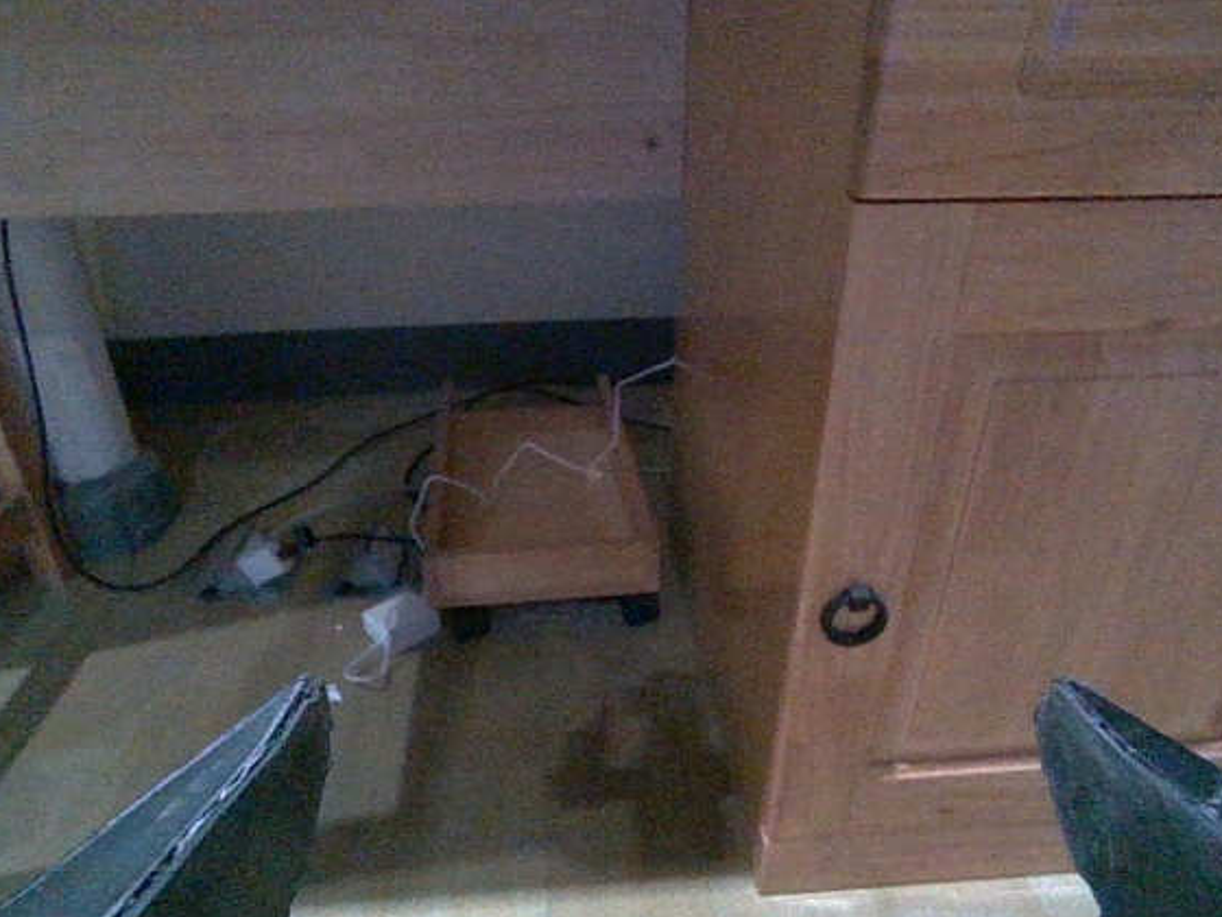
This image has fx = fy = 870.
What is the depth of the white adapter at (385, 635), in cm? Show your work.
Actual span: about 12.0 cm
Edges: (344, 673), (425, 599)
Apparent span = sqrt((425 - 344)^2 + (673 - 599)^2) = 110 px
Depth = focal length * actual span / apparent span = 870 * 12.0 / 110 = 94.9 cm
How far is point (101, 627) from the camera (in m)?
1.02
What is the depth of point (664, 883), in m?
0.70
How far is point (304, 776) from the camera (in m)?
0.09
